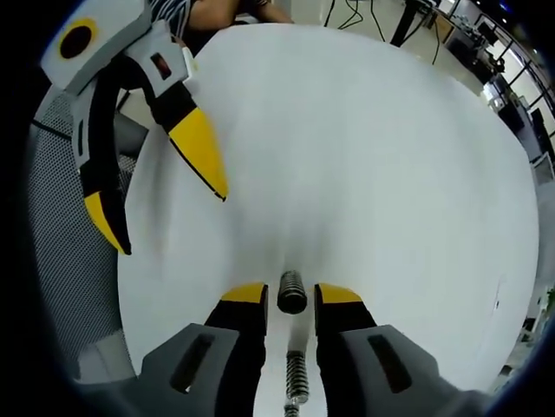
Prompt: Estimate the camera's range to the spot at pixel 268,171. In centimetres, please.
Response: 15.6 centimetres

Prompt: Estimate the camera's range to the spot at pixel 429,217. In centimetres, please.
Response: 14.4 centimetres

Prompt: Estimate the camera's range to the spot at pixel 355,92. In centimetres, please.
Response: 17.7 centimetres

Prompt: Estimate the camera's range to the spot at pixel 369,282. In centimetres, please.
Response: 13.4 centimetres

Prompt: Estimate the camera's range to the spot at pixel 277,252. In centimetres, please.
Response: 14.1 centimetres

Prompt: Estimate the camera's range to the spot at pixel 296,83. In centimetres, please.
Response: 17.9 centimetres

